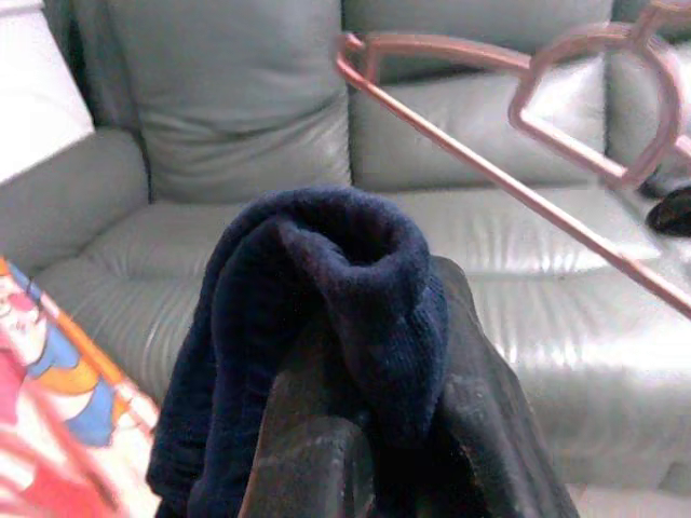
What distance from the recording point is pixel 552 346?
0.550 m

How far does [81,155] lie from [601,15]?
113.5 cm

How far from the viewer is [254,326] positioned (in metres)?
0.082

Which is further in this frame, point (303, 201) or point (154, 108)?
point (154, 108)

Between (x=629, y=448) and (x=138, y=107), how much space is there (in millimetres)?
1062

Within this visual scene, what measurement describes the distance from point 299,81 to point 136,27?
1.145 ft

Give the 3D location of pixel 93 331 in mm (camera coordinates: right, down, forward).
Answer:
(-400, 120, 687)

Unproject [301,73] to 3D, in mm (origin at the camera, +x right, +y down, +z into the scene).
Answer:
(-97, -391, 937)

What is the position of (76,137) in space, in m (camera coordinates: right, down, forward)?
(-0.652, -0.286, 1.048)

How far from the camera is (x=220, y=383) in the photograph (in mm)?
86

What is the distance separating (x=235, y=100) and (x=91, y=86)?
35.7 centimetres

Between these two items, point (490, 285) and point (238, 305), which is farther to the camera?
point (490, 285)

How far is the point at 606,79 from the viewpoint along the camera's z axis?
0.864m

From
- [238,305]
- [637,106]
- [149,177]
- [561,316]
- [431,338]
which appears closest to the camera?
[431,338]

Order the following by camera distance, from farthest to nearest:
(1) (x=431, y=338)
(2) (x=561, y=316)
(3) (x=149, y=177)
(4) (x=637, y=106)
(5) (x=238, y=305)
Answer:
(3) (x=149, y=177)
(4) (x=637, y=106)
(2) (x=561, y=316)
(5) (x=238, y=305)
(1) (x=431, y=338)

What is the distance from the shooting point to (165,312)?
0.707 m

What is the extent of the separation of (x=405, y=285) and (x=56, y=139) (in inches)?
46.89

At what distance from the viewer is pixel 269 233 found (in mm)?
73

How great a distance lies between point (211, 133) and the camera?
3.105 ft

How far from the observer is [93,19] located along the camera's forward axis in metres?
0.919

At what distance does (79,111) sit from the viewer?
1.054 m

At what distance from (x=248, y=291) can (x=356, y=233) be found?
24mm

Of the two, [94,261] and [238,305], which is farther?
[94,261]
